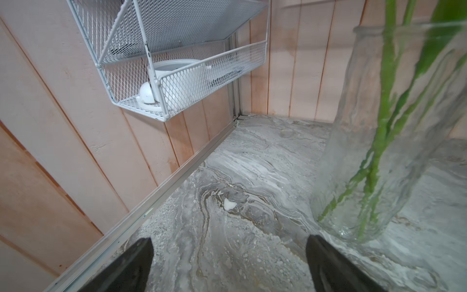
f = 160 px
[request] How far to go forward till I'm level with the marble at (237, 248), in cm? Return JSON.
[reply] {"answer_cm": 6.5}
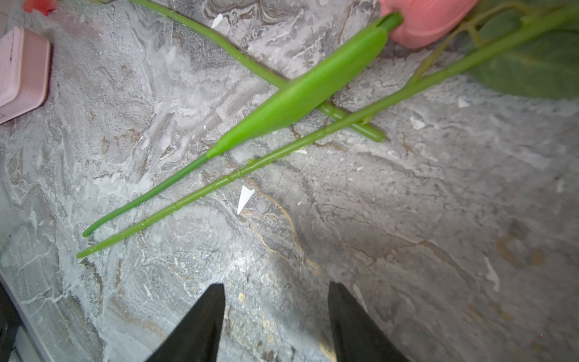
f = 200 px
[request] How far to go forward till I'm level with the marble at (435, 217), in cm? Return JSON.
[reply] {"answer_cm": 1.7}
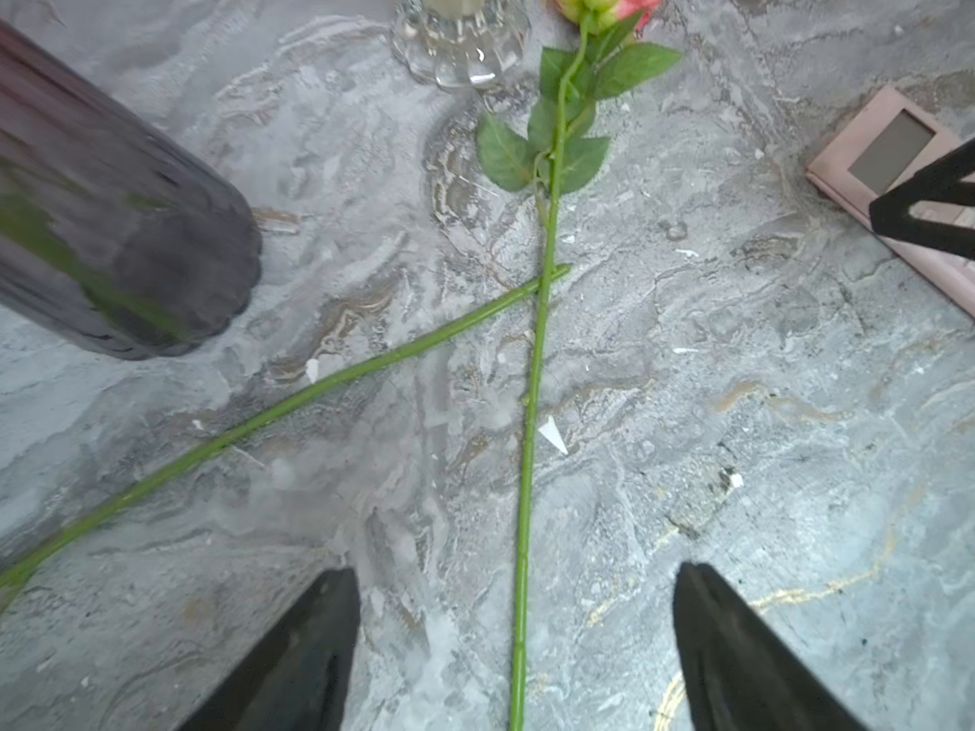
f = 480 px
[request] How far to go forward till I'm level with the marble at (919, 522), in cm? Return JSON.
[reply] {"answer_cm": 10.5}
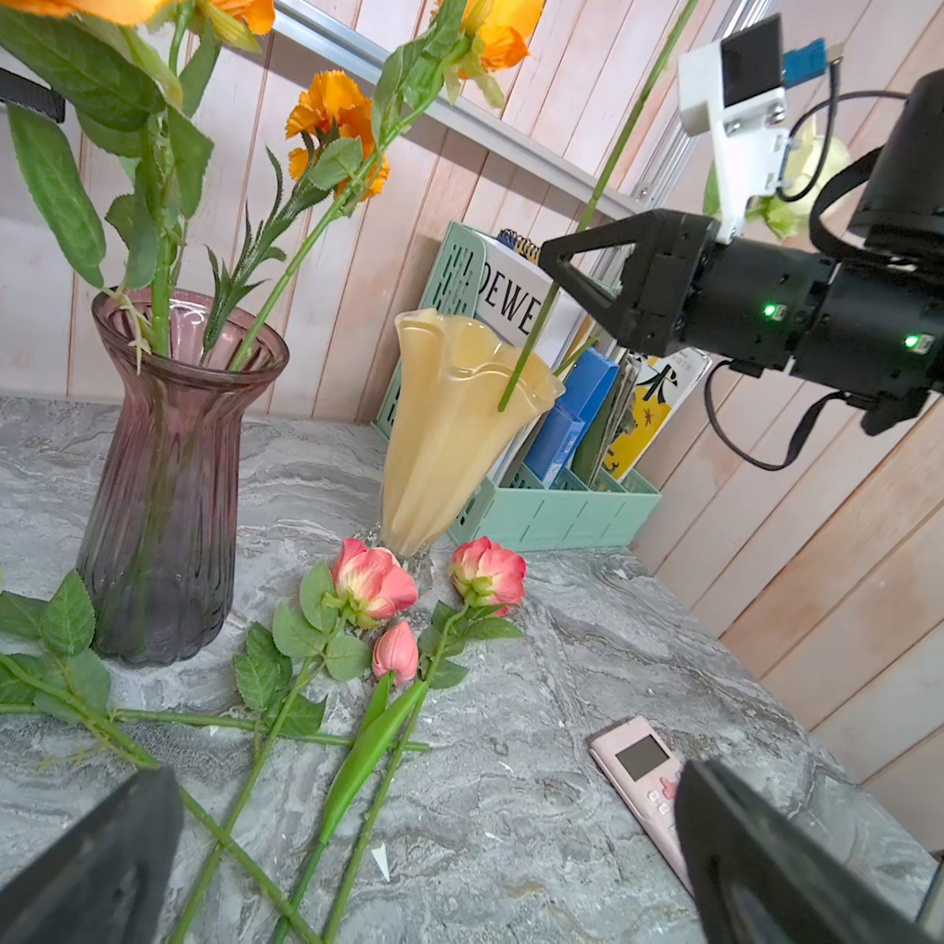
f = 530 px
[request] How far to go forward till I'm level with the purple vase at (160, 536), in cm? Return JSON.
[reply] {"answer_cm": 20.1}
